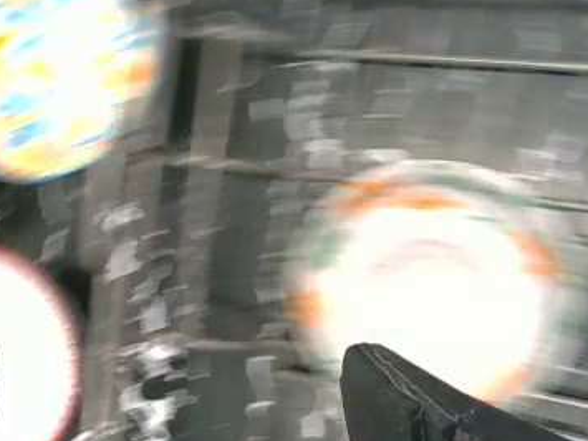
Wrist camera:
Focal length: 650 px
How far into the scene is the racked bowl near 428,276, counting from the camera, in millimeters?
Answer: Maybe 257 millimeters.
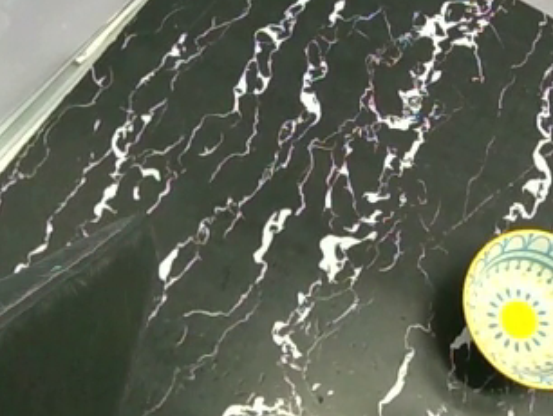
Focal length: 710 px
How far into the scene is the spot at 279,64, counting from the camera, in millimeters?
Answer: Maybe 643 millimeters.
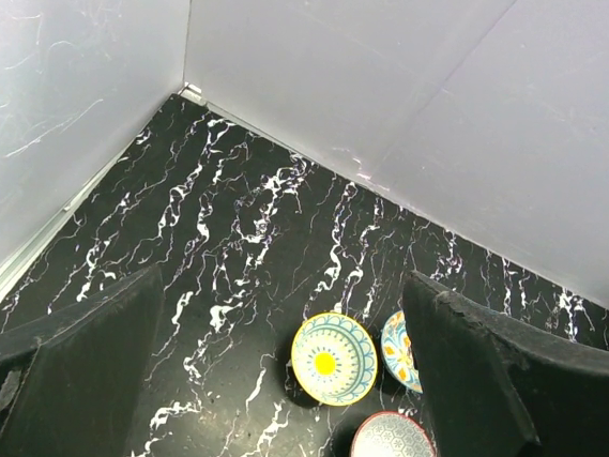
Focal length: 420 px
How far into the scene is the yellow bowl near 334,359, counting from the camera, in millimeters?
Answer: Maybe 609 millimeters.
